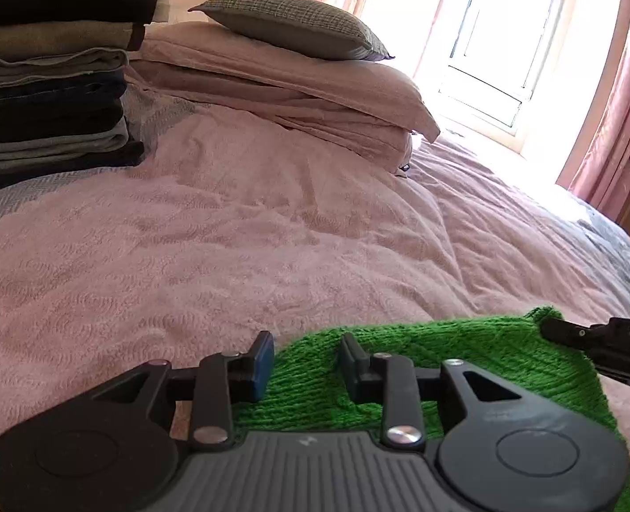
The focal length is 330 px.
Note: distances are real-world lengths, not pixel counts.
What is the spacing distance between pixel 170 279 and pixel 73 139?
0.833 ft

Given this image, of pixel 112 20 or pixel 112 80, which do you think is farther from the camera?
pixel 112 80

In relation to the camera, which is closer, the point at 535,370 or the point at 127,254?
the point at 535,370

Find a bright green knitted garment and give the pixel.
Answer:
(471, 356)

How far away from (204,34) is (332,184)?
54.0 centimetres

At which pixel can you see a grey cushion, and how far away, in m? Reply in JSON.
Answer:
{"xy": [290, 27], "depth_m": 0.595}

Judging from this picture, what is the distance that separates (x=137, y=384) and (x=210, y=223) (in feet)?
0.878

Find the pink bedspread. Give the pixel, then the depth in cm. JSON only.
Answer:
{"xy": [272, 226], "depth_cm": 36.4}

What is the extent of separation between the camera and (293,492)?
0.149ft

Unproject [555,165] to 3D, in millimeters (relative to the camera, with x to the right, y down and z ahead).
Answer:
(1627, -617, 1752)

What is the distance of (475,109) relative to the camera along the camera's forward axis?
231.3 cm

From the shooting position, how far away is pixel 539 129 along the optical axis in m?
2.019

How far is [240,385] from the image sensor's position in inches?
3.71

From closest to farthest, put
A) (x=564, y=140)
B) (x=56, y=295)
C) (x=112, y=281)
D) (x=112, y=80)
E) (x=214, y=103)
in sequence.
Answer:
1. (x=56, y=295)
2. (x=112, y=281)
3. (x=112, y=80)
4. (x=214, y=103)
5. (x=564, y=140)

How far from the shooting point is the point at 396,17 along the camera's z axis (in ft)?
4.526

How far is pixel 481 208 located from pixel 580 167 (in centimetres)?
174.6

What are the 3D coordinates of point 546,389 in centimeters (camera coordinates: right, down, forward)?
(17.9, 10.1, 19.3)

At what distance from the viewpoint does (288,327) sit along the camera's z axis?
0.712 feet

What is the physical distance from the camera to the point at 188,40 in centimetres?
61.7

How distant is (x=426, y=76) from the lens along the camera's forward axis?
2157mm
